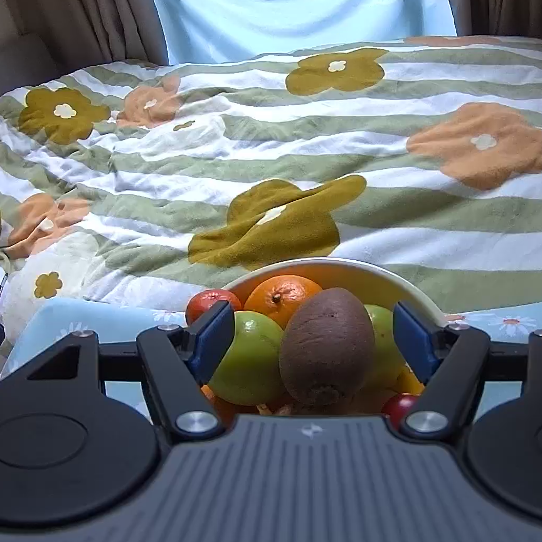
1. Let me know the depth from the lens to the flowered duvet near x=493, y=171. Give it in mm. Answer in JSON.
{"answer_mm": 606}
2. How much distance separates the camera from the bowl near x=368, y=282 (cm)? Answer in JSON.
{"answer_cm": 26.8}
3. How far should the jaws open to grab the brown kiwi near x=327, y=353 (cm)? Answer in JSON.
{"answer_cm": 4.5}
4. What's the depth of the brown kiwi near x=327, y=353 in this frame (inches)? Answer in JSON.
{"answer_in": 6.8}
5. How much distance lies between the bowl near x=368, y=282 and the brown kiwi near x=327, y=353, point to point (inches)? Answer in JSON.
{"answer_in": 4.1}
